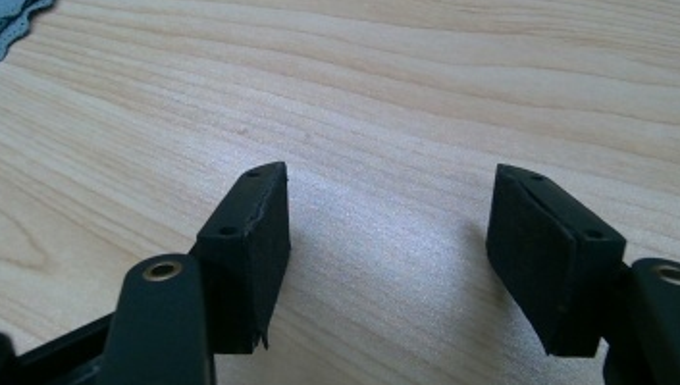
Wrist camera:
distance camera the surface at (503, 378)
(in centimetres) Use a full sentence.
The estimated depth of the surface at (503, 378) from the camera is 9.3 centimetres.
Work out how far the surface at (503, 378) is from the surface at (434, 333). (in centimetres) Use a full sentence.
The actual distance between the surface at (503, 378) and the surface at (434, 333) is close to 1.7 centimetres.
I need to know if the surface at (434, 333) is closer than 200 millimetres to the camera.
Yes.
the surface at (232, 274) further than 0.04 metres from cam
Yes.
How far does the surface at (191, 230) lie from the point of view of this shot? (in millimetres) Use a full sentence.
Looking through the camera, the surface at (191, 230) is about 112 millimetres away.
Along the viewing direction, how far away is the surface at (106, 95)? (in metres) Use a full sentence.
Seen from the camera, the surface at (106, 95) lies at a depth of 0.135 metres.
